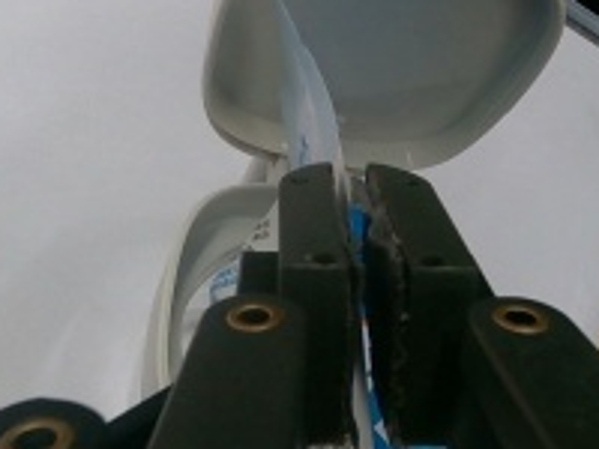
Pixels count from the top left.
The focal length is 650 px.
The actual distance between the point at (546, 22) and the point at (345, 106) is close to 2 inches.
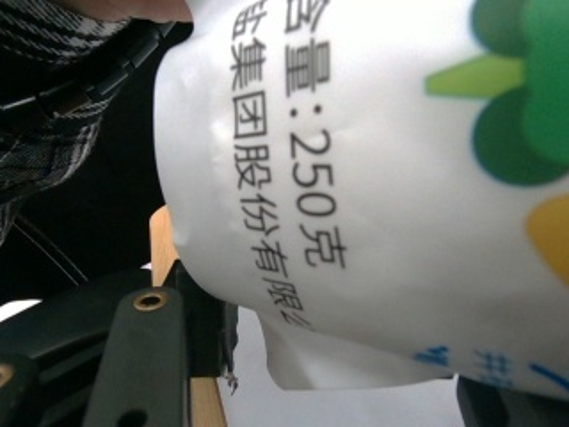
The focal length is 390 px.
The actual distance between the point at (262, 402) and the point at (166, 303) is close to 5 inches.
